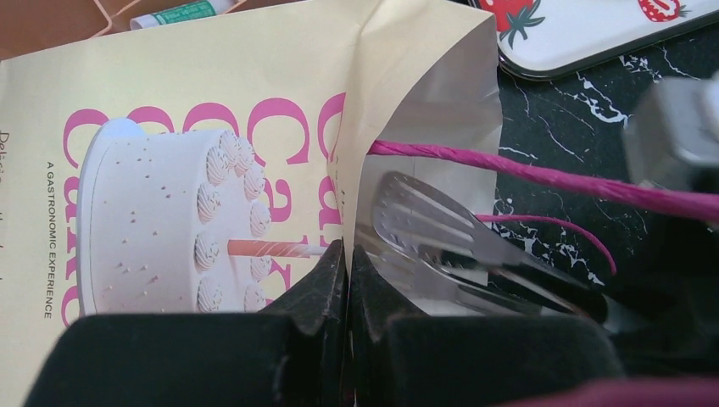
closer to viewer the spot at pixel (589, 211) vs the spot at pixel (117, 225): the spot at pixel (117, 225)
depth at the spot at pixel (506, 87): 312 millimetres
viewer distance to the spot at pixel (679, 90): 116 millimetres
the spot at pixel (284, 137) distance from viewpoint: 170 millimetres
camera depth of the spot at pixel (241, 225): 155 millimetres
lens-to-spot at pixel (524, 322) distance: 34 millimetres
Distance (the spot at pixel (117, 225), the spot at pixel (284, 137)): 77 millimetres
